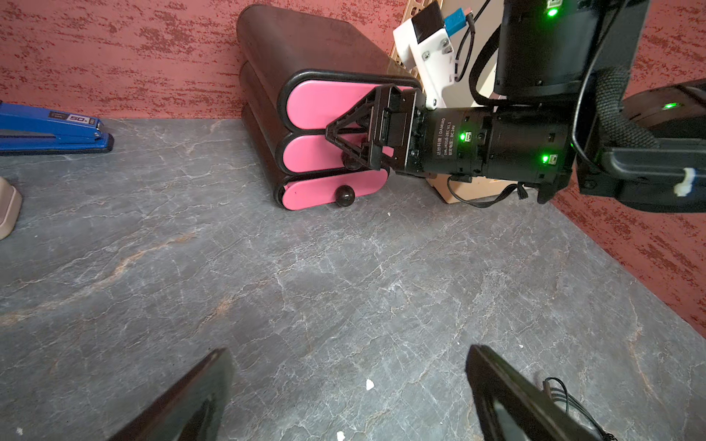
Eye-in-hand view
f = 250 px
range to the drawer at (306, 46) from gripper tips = 0.301 meters
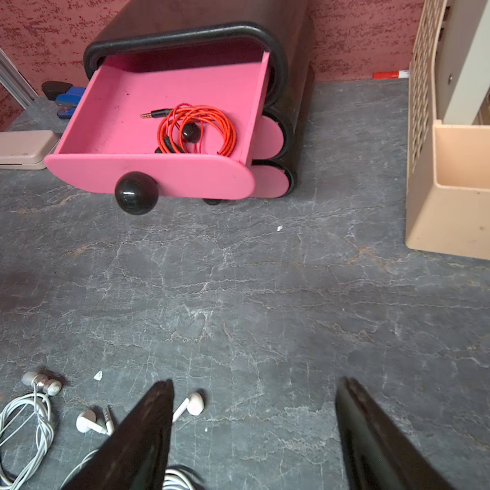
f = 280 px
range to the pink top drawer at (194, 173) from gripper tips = 0.140 meters
